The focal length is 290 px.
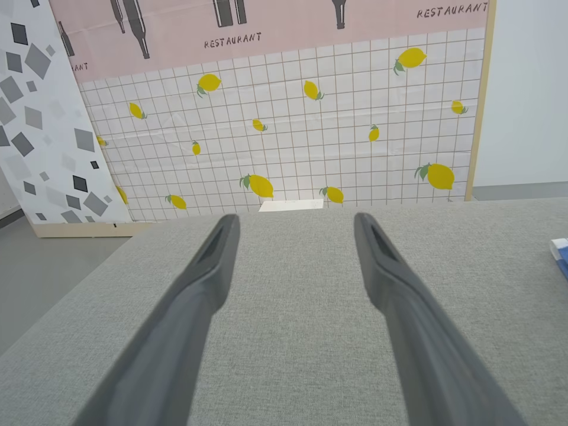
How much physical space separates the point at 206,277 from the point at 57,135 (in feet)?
4.279

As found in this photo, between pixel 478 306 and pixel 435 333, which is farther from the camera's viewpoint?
pixel 478 306

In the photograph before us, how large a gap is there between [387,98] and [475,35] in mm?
261

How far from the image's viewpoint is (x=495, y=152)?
38.52 inches

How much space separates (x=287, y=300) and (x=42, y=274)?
1.235m

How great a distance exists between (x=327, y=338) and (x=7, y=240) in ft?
6.128

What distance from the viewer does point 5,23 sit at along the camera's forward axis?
0.859 meters

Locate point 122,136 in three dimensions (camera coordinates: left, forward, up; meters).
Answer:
(0.573, 1.002, 0.271)

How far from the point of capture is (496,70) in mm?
854

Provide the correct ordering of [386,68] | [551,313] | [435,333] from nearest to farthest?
[435,333]
[551,313]
[386,68]

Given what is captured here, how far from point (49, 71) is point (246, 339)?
1163mm

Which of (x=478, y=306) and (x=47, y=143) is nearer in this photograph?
(x=478, y=306)

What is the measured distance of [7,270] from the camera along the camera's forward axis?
45.35 inches

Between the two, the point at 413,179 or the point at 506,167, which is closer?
the point at 413,179

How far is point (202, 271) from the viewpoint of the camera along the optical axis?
0.080 metres

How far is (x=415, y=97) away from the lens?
2.630 ft

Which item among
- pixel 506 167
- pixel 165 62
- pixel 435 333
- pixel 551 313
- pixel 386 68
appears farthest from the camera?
pixel 506 167

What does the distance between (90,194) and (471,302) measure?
1.323 metres

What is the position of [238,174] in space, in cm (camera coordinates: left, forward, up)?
(16.1, 100.1, 13.8)

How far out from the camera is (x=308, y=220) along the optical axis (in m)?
0.443

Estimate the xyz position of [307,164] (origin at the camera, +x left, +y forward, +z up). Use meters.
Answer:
(-0.078, 0.948, 0.162)

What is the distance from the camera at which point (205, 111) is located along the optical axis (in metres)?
0.911

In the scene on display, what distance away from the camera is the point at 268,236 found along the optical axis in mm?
412
